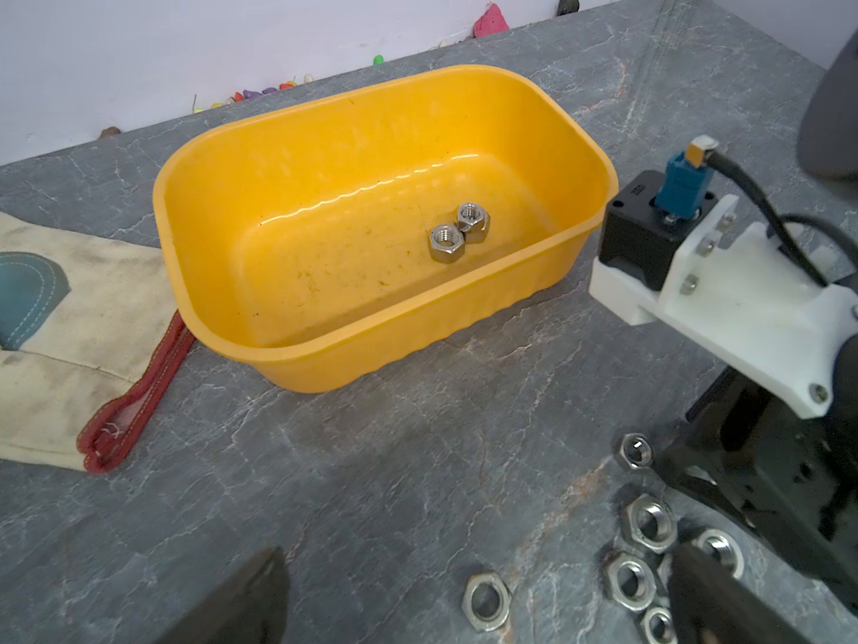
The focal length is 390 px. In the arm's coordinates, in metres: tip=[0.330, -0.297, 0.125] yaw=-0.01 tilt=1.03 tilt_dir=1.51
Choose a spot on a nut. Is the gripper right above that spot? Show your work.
Nut: pixel (486, 618)
Where the gripper would land: (458, 586)
Error right in the image: about 0.013 m
Error up in the image: about -0.012 m
Image right, in the arm's axes = (cos(yaw), sin(yaw)) = (cos(-0.01), sin(-0.01)) = (1.000, -0.010)
Image up, in the arm's axes = (-sin(yaw), cos(yaw)) = (0.010, 1.000)
Move = error right * image right + error up * image up = 0.013 * (1.000, -0.010) + (-0.012) * (0.010, 1.000) = (0.013, -0.012) m
Target = tip + move = (0.330, -0.297) + (0.013, -0.012) = (0.343, -0.309) m
Distance to move = sqrt(0.013^2 + (-0.012)^2) = 0.018 m
Lined up (within 0.02 m)? 0.018 < 0.02, so yes
